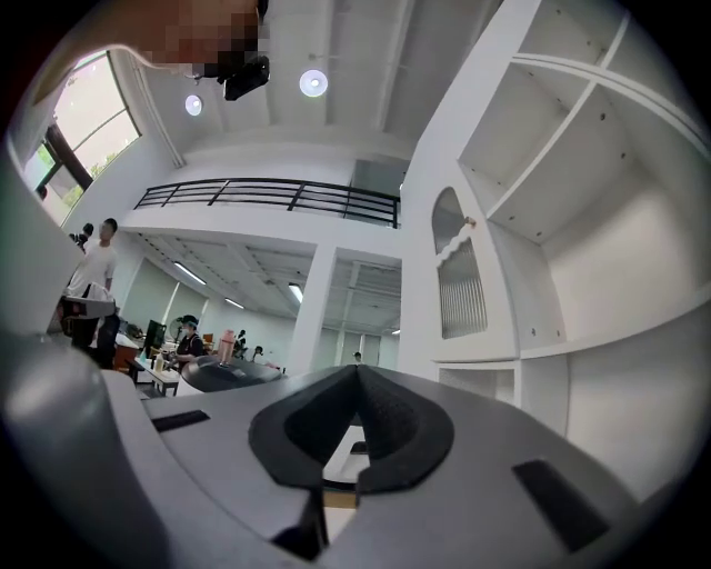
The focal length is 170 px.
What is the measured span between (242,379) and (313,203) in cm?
244.3

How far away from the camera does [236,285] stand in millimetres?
4226

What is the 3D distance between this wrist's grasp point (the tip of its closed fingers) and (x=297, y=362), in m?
1.467

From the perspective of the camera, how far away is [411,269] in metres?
1.517

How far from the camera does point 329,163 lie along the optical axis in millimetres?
3112

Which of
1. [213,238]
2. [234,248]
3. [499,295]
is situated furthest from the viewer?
[234,248]

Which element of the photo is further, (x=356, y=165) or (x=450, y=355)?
(x=356, y=165)

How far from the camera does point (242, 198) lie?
228.1 cm

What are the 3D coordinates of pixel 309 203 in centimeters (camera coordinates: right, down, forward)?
(-74.8, -122.2, 238.6)

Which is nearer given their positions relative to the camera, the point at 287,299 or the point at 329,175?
the point at 329,175

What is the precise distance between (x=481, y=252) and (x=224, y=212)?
2.824 meters

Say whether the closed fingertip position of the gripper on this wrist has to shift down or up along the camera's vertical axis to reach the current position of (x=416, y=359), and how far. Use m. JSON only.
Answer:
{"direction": "down", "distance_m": 0.485}

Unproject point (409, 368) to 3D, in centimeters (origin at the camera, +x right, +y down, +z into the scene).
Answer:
(38.4, 63.7, 114.0)

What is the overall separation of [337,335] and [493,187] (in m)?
6.946

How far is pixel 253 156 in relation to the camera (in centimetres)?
297.6

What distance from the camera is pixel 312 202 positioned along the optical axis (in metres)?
2.400

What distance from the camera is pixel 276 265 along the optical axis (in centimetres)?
296.4

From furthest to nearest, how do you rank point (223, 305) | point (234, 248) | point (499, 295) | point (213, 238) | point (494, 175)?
point (223, 305) → point (234, 248) → point (213, 238) → point (494, 175) → point (499, 295)

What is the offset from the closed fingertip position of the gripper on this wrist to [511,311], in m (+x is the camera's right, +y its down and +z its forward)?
(0.290, 0.000, 0.135)

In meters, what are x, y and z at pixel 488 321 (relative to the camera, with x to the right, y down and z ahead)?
(0.266, 0.079, 0.287)

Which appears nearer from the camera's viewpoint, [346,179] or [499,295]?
[499,295]

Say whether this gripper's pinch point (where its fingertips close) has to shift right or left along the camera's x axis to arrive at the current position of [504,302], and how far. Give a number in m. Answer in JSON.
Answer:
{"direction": "right", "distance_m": 0.285}

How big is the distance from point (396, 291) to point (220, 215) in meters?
3.234

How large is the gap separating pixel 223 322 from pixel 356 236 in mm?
7066

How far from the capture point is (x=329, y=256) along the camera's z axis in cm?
178.9

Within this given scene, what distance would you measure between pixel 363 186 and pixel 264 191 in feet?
8.185

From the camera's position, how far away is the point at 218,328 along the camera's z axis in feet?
18.466
